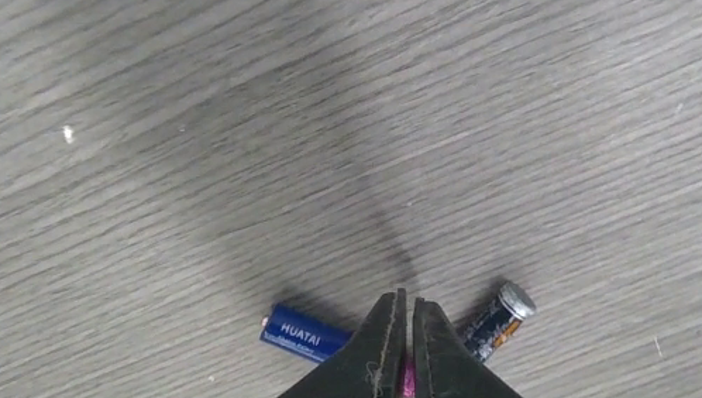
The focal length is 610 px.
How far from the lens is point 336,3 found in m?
0.137

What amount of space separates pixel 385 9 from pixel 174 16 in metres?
0.046

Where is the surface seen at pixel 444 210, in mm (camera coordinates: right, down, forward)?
(24, 3, 151)

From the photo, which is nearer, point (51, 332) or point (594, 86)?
point (594, 86)

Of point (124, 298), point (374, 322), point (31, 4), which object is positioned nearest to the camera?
point (374, 322)

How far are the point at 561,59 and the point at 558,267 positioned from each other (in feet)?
0.173

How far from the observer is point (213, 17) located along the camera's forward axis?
140mm

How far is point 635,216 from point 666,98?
0.099 feet

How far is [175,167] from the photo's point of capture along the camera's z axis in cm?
15.2

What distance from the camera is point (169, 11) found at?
14.0 cm

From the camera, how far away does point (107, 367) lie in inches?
6.80

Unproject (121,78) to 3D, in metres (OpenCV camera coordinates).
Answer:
(-0.051, -0.027, 0.146)

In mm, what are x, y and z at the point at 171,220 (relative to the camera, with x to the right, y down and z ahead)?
(-44, 6, 157)

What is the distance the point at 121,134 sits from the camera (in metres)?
0.150

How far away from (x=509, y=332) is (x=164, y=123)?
0.098 m

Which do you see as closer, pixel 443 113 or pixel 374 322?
pixel 374 322

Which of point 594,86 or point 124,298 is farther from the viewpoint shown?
point 124,298

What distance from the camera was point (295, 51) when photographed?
0.141m

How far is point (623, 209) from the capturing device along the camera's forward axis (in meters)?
0.148

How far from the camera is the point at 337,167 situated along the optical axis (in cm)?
14.9

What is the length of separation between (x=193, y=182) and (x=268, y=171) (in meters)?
0.018

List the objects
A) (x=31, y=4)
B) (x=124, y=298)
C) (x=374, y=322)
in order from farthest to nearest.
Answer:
1. (x=124, y=298)
2. (x=31, y=4)
3. (x=374, y=322)

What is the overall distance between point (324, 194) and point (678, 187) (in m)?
0.088
